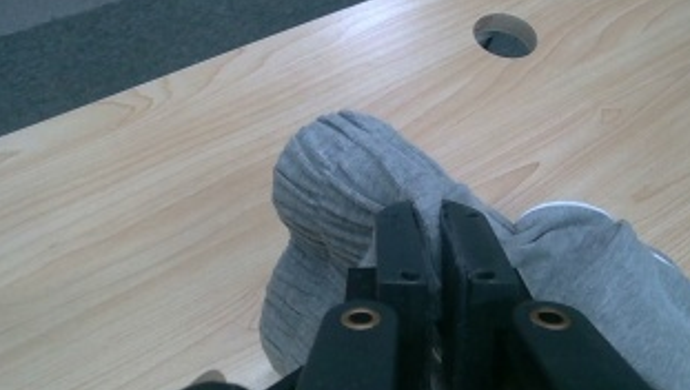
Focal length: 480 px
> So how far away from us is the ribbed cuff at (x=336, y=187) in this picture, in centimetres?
15 centimetres
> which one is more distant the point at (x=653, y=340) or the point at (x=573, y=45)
the point at (x=573, y=45)
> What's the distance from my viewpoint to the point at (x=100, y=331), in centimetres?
25 centimetres
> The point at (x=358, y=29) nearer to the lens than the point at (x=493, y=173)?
no
